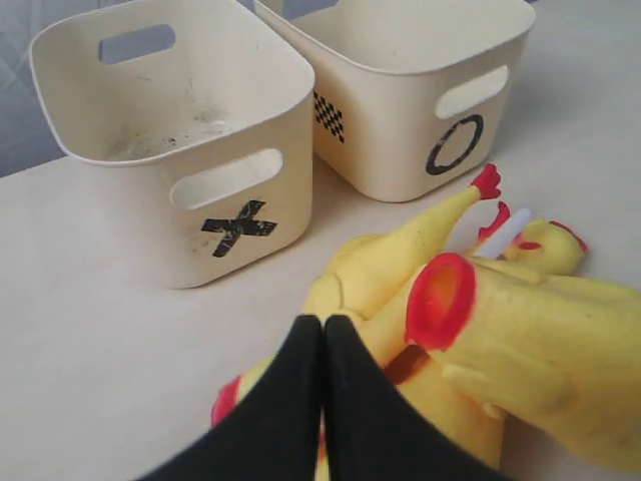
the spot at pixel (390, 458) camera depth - 6.3 centimeters
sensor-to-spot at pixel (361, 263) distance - 31.2 centimeters
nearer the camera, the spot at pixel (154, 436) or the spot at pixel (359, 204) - the spot at pixel (154, 436)
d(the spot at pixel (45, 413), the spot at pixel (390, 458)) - 35.3 centimeters
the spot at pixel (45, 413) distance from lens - 33.9 centimeters
